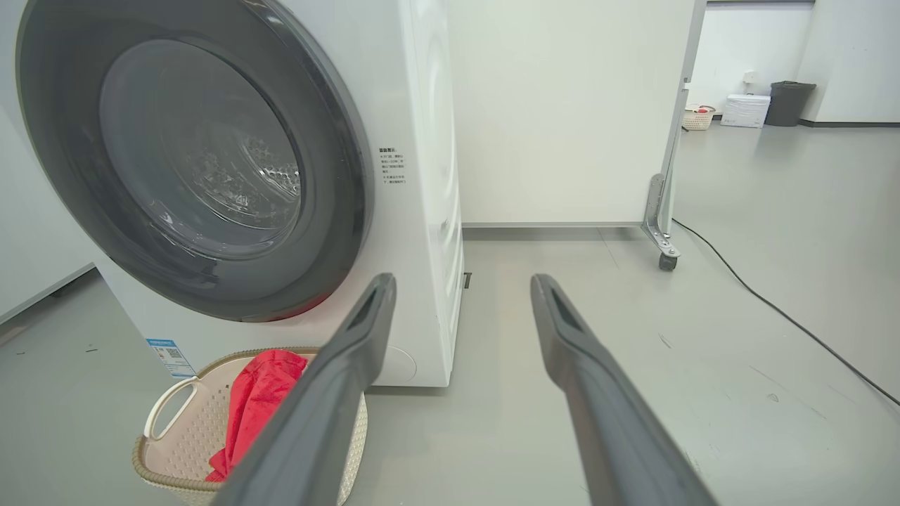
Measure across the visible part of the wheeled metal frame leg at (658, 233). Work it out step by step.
Physical span: about 26.3 cm
Endpoints: (649, 185), (666, 270)
Apparent span = sqrt((666 - 649)^2 + (270 - 185)^2) = 87 px
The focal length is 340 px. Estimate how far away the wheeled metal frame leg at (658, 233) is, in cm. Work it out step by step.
Depth = focal length * physical span / apparent span = 340 * 26.3 / 87 = 102.8 cm
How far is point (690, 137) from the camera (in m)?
2.367
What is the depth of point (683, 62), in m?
0.858
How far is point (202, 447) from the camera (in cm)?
53.0
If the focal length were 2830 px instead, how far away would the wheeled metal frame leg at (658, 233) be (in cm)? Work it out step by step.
Depth = focal length * physical span / apparent span = 2830 * 26.3 / 87 = 855.5 cm
